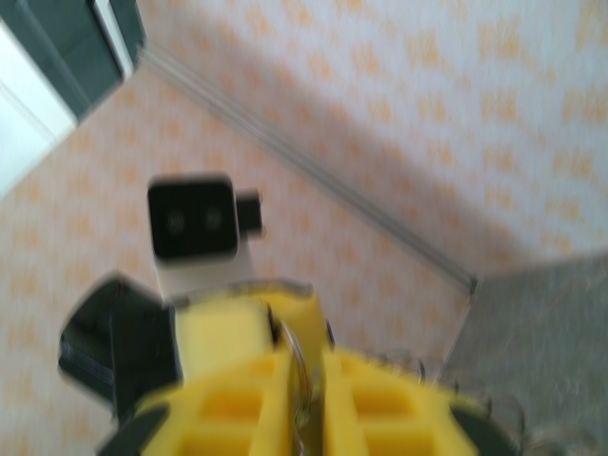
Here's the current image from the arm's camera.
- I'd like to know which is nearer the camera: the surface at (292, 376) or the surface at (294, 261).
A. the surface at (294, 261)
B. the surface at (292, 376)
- B
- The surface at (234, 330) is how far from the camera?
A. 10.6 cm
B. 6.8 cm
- A
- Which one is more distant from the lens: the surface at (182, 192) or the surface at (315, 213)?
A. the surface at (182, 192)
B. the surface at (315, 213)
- B
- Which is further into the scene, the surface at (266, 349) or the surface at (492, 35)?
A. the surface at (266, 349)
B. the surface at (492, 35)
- B
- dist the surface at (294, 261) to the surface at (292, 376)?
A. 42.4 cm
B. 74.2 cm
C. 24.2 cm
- B
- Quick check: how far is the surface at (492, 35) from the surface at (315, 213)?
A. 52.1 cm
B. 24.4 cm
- A
